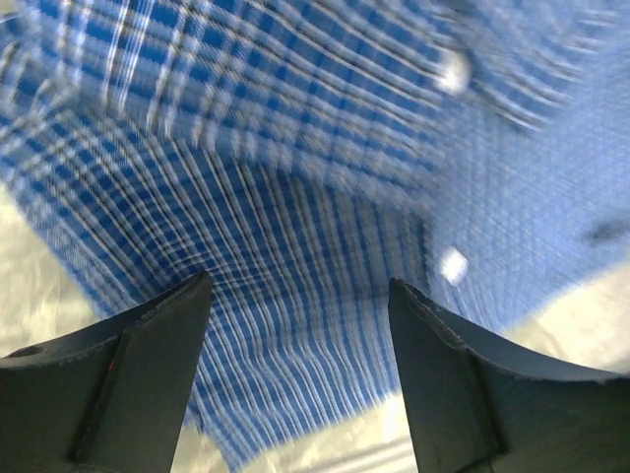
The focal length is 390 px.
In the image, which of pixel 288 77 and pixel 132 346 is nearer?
pixel 132 346

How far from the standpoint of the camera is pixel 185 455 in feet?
0.707

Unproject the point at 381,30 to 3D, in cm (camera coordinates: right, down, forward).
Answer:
(2.4, -7.3, 13.3)

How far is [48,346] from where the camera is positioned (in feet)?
0.261

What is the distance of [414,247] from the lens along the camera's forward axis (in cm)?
18.7

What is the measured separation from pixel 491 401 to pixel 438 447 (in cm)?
3.4

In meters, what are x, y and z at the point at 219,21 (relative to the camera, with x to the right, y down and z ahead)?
(-0.028, -0.065, 0.114)

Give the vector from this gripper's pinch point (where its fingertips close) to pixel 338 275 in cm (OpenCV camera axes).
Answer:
(1.7, -0.1, 3.2)

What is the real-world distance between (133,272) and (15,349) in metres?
0.054

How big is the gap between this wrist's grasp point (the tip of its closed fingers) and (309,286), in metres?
0.031

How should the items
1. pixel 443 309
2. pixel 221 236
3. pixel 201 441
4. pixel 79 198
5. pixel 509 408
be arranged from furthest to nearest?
pixel 201 441 > pixel 221 236 > pixel 79 198 > pixel 443 309 > pixel 509 408

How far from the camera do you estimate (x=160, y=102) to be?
0.393 ft

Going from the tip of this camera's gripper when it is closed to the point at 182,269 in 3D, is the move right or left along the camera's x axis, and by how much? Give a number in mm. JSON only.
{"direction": "left", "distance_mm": 47}

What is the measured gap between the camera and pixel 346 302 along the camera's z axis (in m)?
0.192

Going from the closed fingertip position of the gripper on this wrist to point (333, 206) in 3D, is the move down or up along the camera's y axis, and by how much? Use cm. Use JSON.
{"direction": "up", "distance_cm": 3.1}

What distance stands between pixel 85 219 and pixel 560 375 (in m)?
0.141

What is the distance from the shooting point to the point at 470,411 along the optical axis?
0.072 meters

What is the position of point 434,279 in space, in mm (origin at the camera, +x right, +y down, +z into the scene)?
(64, 21, 204)

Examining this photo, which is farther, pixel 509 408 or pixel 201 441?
pixel 201 441

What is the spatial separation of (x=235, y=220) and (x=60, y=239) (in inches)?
2.39

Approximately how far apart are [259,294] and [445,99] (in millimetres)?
114

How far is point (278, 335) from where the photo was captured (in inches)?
7.43

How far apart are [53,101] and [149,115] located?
2.6 centimetres

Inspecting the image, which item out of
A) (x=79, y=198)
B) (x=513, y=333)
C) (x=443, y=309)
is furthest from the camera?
(x=513, y=333)

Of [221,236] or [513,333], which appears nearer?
[221,236]

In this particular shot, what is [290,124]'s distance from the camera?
138 mm

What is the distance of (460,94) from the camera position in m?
0.157
